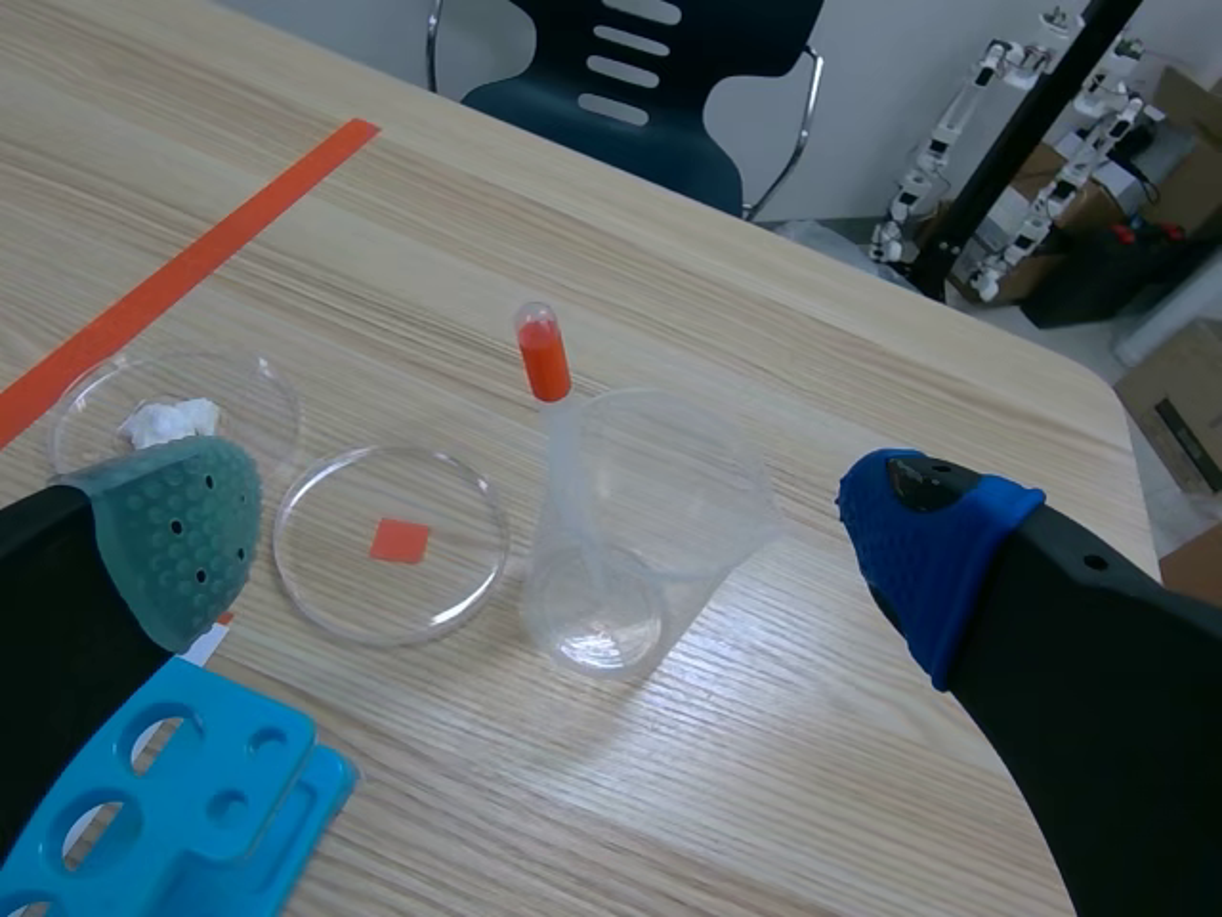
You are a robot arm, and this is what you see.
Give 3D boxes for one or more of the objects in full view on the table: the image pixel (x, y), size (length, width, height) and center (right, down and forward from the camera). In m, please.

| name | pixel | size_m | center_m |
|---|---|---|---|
| clear plastic beaker | [661, 497] | [0.072, 0.065, 0.095] | [0.007, 0.034, 0.280] |

